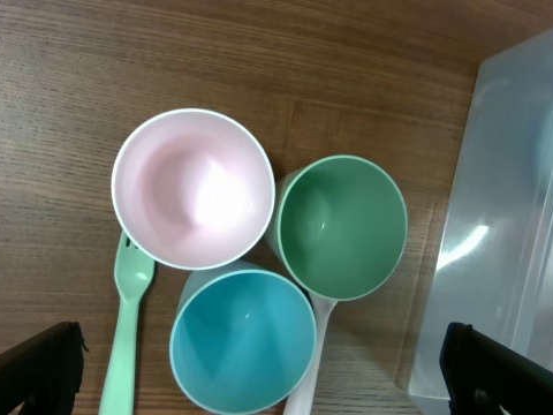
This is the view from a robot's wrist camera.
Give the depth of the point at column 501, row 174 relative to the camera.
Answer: About 11.0 inches
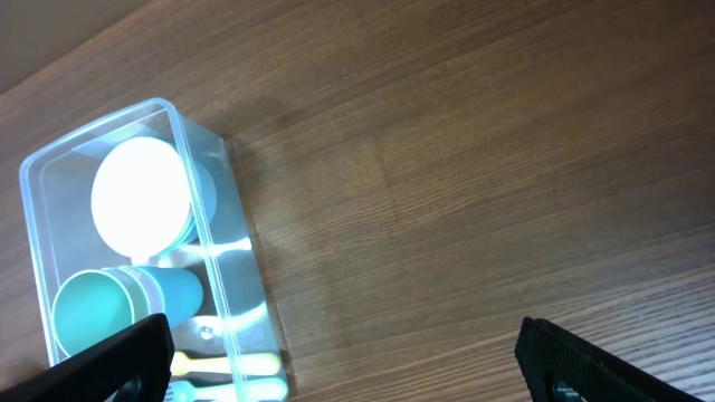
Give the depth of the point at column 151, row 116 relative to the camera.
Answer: About 13.4 inches
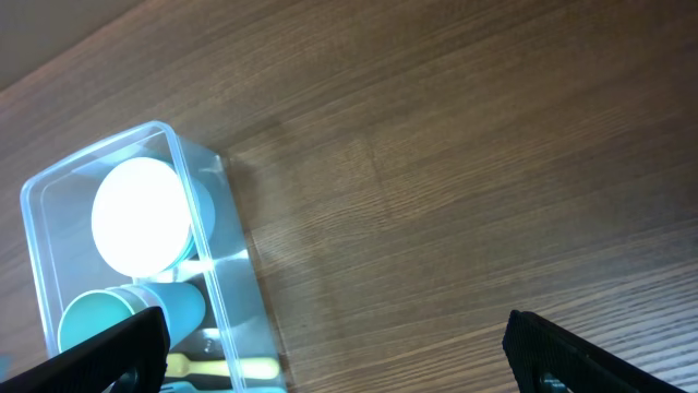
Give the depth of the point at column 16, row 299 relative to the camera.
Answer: About 18.1 inches
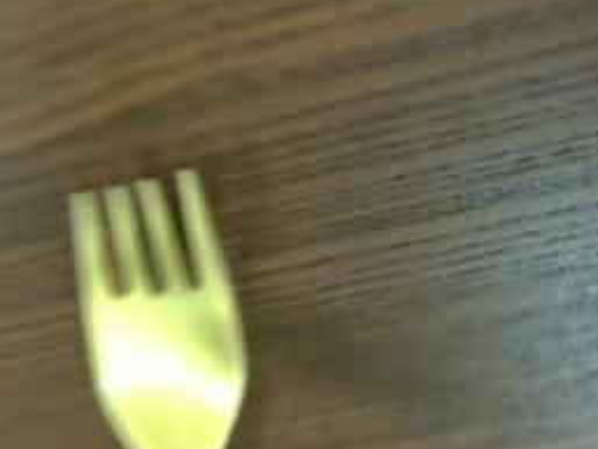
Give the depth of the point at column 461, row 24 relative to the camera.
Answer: About 4.9 inches
